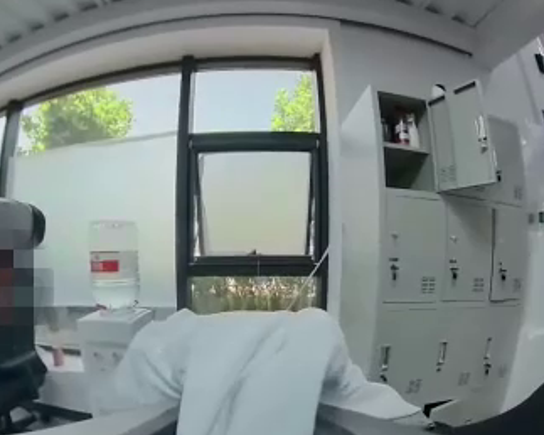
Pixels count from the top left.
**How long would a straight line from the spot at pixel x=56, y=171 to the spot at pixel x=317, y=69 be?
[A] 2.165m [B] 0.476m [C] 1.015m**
A

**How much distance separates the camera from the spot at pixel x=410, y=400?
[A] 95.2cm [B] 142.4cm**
A

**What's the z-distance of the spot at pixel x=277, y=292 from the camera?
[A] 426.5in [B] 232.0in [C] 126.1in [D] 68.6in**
D

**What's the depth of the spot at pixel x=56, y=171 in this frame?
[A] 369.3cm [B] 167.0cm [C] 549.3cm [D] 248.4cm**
B

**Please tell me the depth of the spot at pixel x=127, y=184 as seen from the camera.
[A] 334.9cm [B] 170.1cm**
B

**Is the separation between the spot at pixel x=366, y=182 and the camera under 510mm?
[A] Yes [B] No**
B

